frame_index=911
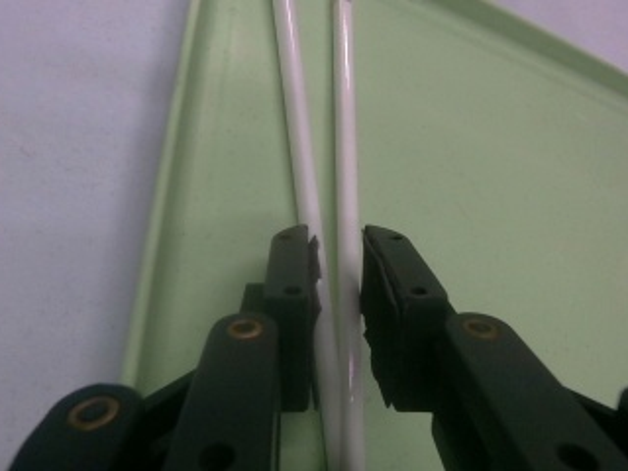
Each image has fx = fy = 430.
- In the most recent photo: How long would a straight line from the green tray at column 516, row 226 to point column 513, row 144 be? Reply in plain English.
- From the green tray at column 516, row 226 to point column 513, row 144 it is 43 mm.
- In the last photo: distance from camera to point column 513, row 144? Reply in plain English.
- From the lens, point column 513, row 144 is about 193 mm away.
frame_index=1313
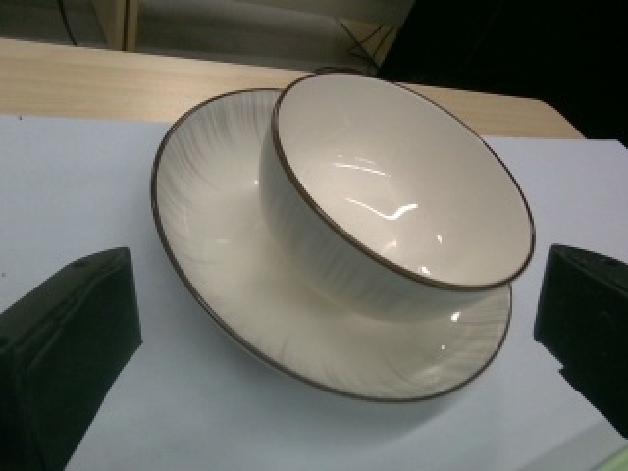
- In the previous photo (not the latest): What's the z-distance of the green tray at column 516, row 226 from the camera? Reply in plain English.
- Seen from the camera, the green tray at column 516, row 226 lies at a depth of 172 mm.
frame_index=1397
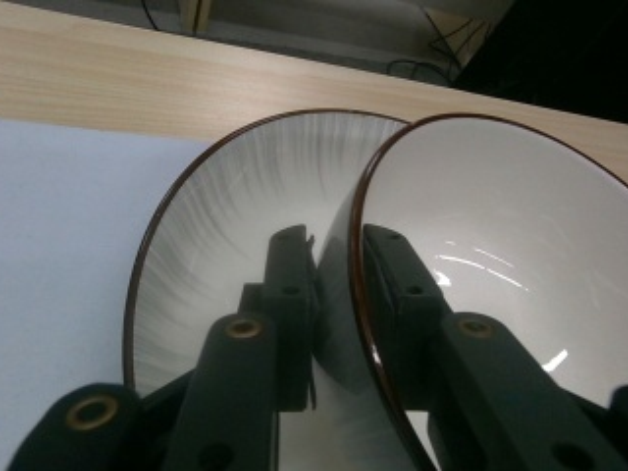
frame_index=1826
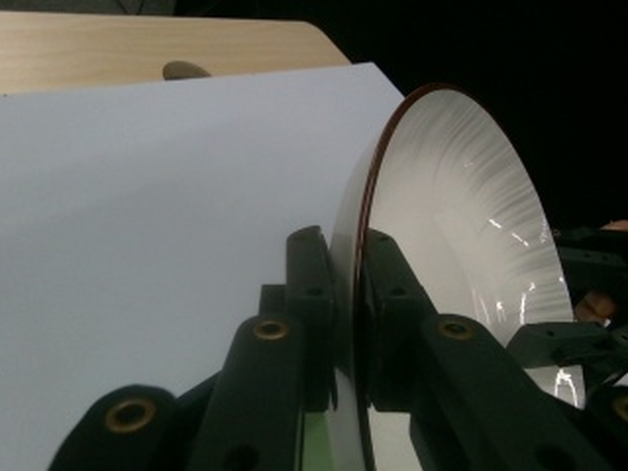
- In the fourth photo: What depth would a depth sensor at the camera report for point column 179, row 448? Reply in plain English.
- The estimated depth of point column 179, row 448 from the camera is 57 mm.
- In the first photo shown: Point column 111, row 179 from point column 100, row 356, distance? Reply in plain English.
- The vector from point column 111, row 179 to point column 100, row 356 has a length of 44 mm.
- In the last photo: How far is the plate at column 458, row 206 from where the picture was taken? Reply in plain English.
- The z-distance from the camera to the plate at column 458, row 206 is 200 mm.
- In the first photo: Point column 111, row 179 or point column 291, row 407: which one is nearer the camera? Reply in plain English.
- For point column 111, row 179 versus point column 291, row 407, closer to the camera is point column 291, row 407.
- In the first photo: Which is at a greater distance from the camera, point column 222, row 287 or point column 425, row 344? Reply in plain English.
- Of the two, point column 222, row 287 and point column 425, row 344, the farther is point column 222, row 287.
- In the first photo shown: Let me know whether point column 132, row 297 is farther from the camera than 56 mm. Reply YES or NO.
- YES.
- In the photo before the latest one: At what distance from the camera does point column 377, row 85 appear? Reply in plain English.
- The distance between the camera and point column 377, row 85 comes out to 286 mm.
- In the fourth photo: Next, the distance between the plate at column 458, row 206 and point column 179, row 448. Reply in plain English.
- The Euclidean distance from the plate at column 458, row 206 to point column 179, row 448 measures 171 mm.
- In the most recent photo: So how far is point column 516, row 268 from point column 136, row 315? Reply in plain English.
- A straight line from point column 516, row 268 to point column 136, row 315 would be 190 mm long.
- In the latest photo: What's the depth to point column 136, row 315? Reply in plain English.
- The camera is separated from point column 136, row 315 by 209 mm.
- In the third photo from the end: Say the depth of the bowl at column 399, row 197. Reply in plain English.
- The depth at the bowl at column 399, row 197 is 213 mm.
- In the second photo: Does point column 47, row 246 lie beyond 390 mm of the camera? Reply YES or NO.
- NO.
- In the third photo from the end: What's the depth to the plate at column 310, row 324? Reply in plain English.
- The plate at column 310, row 324 has a depth from the camera of 188 mm.
